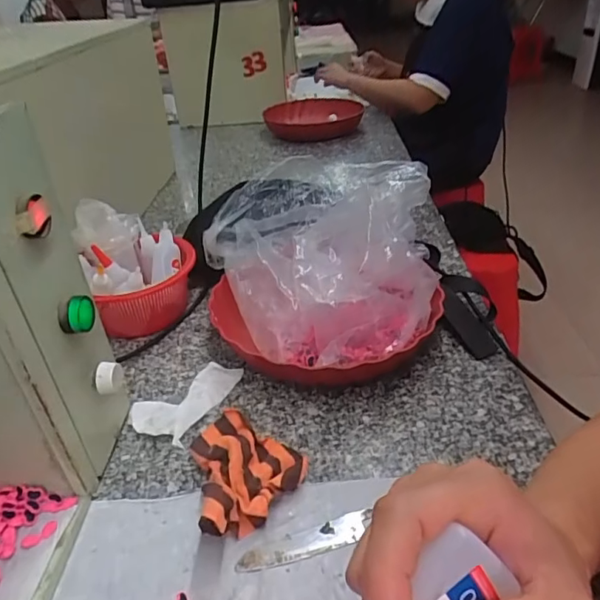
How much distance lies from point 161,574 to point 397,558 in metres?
0.259

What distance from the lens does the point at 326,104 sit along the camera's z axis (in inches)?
50.40

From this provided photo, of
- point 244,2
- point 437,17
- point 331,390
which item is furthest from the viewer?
point 437,17

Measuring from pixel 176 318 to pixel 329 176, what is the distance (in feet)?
0.936

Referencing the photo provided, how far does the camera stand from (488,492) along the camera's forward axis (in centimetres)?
18.1

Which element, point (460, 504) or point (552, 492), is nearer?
point (460, 504)

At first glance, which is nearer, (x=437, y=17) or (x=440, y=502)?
(x=440, y=502)

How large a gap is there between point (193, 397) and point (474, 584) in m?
0.360

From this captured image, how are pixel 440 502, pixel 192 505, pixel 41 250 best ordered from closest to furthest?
pixel 440 502, pixel 41 250, pixel 192 505

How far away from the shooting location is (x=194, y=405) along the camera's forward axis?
0.480 m

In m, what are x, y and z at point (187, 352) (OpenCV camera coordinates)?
(-0.124, 0.057, 0.564)

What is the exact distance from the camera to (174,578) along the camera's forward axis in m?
0.354

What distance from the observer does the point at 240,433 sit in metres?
0.439

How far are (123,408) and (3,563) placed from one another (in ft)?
0.519

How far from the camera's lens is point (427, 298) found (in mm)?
515

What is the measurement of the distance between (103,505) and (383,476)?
22.5 centimetres

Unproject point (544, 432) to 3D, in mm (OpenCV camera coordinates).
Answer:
(210, 114, 440)

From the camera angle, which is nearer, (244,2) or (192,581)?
(192,581)

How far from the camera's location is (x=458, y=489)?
17.9 centimetres

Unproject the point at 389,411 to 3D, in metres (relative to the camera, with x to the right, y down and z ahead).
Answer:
(0.083, 0.103, 0.474)

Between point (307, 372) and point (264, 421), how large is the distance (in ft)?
0.204

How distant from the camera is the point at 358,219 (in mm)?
573

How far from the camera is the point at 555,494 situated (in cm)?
26.7
